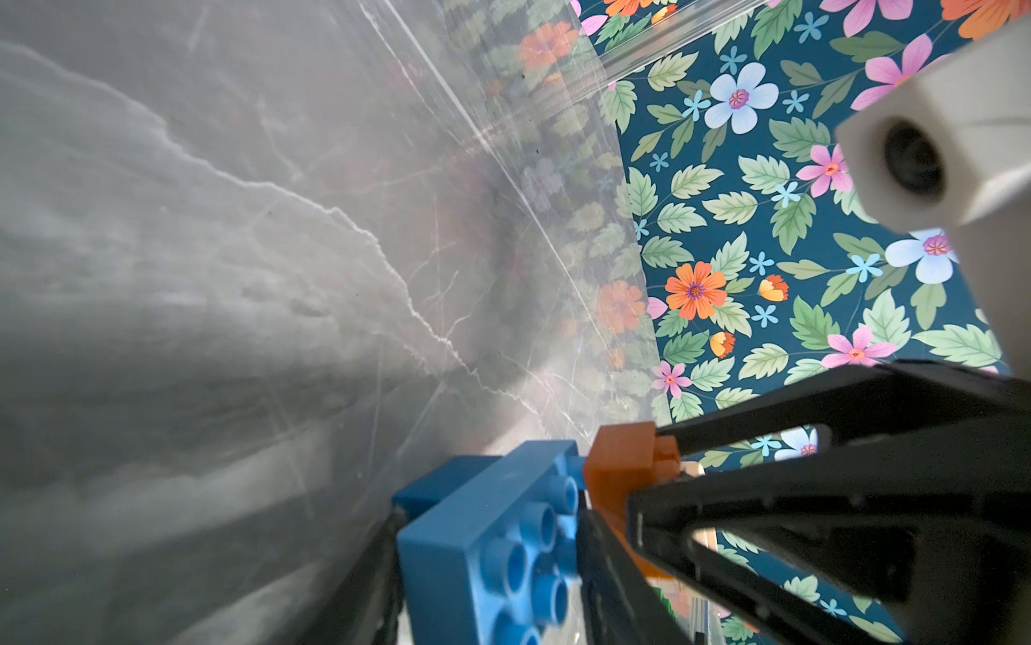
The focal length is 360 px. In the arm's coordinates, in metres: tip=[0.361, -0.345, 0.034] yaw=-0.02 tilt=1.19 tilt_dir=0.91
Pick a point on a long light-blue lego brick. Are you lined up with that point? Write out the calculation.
Long light-blue lego brick: pixel (489, 536)
Going straight down, the gripper lands at: (498, 528)
Gap right in the picture ≈ -0.024 m
Gap up in the picture ≈ 0.002 m
Picture right, in the arm's axes = (cos(yaw), sin(yaw)) = (cos(-0.02), sin(-0.02)) = (1.000, -0.020)
Picture up, in the arm's axes = (-sin(yaw), cos(yaw)) = (0.020, 1.000)
Move = gap right · picture right + gap up · picture up = -0.024 · (1.000, -0.020) + 0.002 · (0.020, 1.000) = (-0.024, 0.002) m
New position = tip + move = (0.361, -0.345) + (-0.024, 0.002) = (0.337, -0.343) m
Length of the move = √((-0.024)² + 0.002²) = 0.024 m
Lined up (within 0.02 m)? 0.024 ≥ 0.02, so no
